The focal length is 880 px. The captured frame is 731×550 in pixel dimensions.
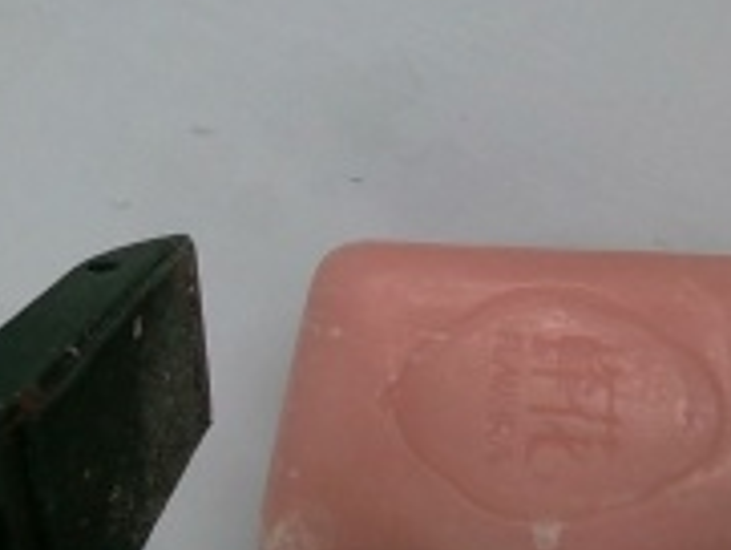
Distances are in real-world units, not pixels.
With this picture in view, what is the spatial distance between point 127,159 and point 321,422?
91 millimetres

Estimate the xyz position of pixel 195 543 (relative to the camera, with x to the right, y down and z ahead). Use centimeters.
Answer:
(-2.6, 4.3, 14.6)

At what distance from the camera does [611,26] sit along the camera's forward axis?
182mm

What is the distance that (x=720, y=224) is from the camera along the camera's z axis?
0.154 meters

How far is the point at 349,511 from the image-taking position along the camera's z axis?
0.116m

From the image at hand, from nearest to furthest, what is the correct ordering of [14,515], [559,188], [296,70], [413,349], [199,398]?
[14,515] → [199,398] → [413,349] → [559,188] → [296,70]

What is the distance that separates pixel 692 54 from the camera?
0.175 m

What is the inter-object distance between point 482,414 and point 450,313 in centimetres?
1.6

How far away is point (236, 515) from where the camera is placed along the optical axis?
146mm

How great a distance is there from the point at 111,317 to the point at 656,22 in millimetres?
142

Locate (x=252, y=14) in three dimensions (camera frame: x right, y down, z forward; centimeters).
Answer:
(-2.5, -5.9, 20.3)

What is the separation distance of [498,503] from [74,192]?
11.6cm

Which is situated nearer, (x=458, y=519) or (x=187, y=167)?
(x=458, y=519)

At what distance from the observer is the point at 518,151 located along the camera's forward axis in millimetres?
171

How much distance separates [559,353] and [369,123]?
0.079 metres

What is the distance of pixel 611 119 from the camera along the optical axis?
0.170 m

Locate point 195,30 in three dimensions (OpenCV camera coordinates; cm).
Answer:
(-3.8, -5.5, 20.4)

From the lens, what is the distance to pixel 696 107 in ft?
0.552

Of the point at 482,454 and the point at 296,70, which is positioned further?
the point at 296,70

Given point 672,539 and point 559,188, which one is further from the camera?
point 559,188

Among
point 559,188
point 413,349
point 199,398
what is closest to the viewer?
point 199,398

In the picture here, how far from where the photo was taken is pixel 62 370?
0.075 meters
